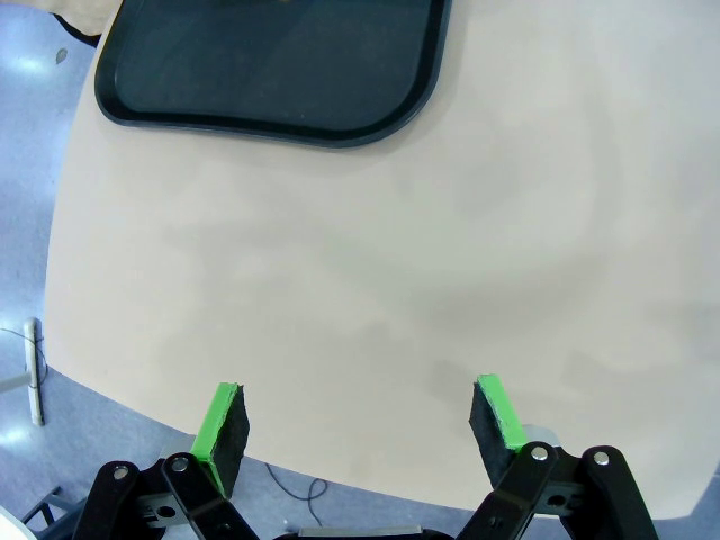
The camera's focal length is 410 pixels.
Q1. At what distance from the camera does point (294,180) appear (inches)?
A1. Close to 9.6 inches.

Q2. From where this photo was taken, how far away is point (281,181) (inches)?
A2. 9.7 inches, roughly.

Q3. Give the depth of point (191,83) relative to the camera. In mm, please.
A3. It's 249 millimeters away.

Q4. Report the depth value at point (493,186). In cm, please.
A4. Depth: 22.8 centimeters.

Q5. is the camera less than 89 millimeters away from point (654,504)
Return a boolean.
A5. false

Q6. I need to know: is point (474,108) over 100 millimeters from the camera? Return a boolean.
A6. true

